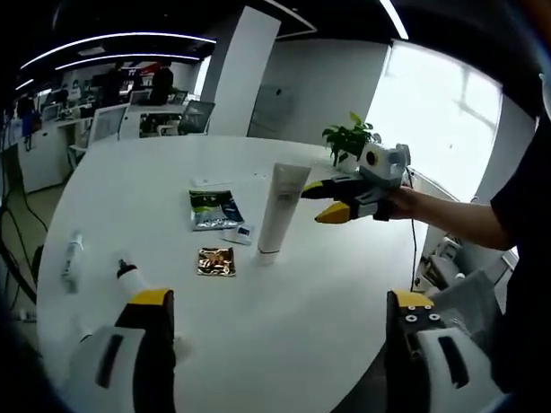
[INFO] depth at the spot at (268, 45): 2.211 metres
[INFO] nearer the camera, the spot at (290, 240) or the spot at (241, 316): the spot at (241, 316)
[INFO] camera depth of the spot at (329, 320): 0.257 metres
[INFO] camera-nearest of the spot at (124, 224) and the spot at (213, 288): the spot at (213, 288)
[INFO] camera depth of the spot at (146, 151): 0.633 metres
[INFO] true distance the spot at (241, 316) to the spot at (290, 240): 0.212 metres
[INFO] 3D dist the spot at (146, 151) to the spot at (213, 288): 0.678 metres
